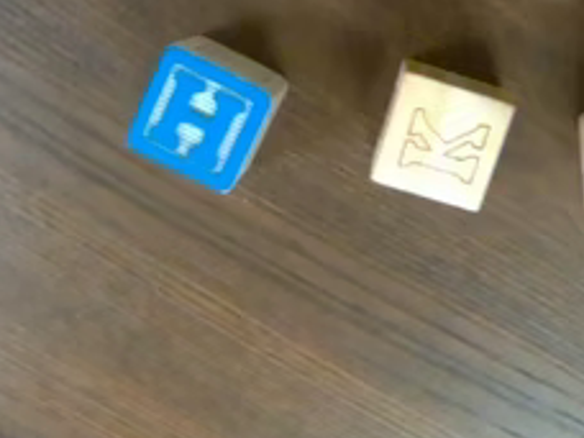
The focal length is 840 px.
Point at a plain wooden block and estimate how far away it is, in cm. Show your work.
Location: (446, 124)
Opposite edges: (424, 195), (462, 78)
Size in pixels = sqrt((462 - 424)**2 + (195 - 78)**2) = 123 px
Physical size ~ 3.2 cm
Depth = focal length * physical size / size in pixels = 840 * 3.2 / 123 = 21.9 cm
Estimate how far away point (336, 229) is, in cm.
25.5
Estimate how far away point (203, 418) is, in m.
0.273
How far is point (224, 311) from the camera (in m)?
0.263
